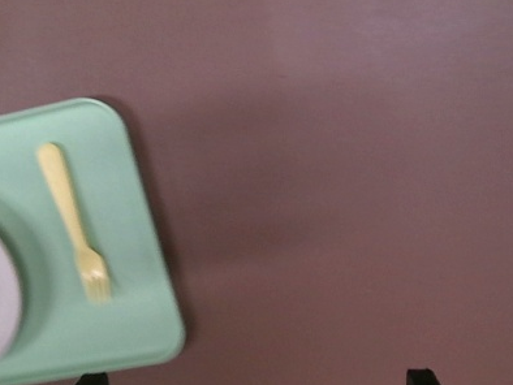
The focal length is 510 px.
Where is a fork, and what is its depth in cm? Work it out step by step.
Pixel: (90, 264)
Edges: (47, 143), (104, 302)
Span in pixels = sqrt((104 - 47)**2 + (302 - 143)**2) = 169 px
Real span ~ 16.3 cm
Distance from the camera = focal length * real span / span in pixels = 510 * 16.3 / 169 = 49.2 cm
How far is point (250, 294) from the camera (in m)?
0.491
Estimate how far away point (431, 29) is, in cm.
42.0
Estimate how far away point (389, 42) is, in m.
0.424
